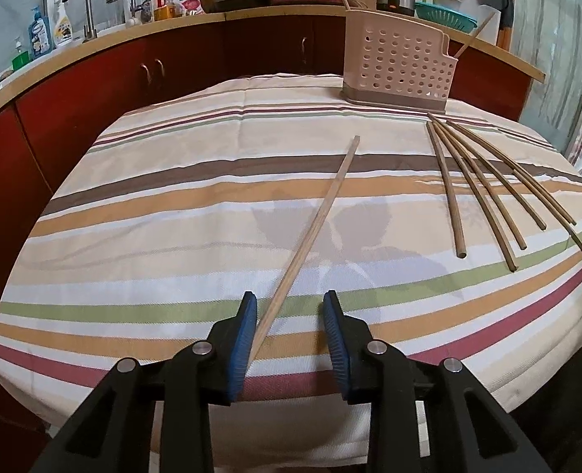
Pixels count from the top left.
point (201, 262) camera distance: 5.8 in.
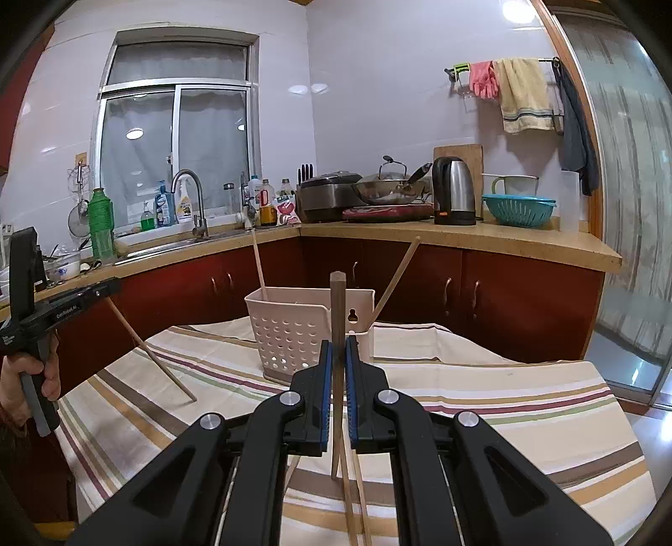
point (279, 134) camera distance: 59.0 in.
